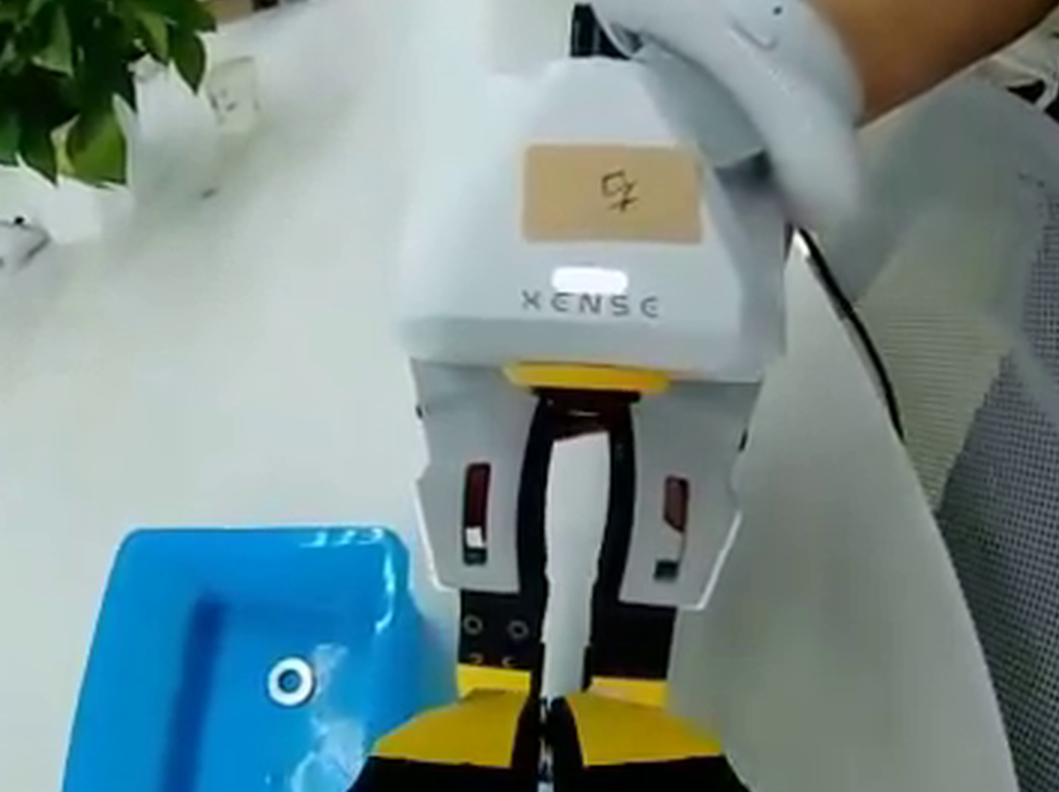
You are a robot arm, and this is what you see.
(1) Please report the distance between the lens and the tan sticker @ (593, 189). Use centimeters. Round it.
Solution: ~9 cm
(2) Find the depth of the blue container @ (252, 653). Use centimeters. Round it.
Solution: ~23 cm
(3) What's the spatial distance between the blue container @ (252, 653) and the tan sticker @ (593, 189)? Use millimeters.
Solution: ~229 mm
